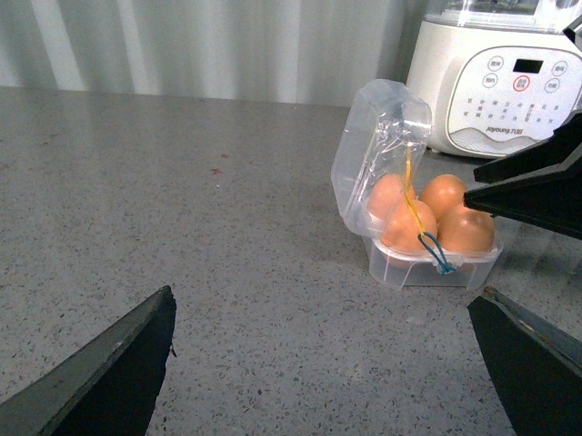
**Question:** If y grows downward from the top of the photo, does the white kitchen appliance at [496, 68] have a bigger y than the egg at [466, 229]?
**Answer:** No.

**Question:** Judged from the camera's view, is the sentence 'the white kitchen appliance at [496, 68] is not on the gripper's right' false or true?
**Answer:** False.

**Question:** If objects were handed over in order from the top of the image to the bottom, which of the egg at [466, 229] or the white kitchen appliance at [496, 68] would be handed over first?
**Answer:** The white kitchen appliance.

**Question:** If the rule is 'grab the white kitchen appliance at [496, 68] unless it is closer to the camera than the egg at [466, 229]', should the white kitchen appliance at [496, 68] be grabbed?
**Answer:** Yes.

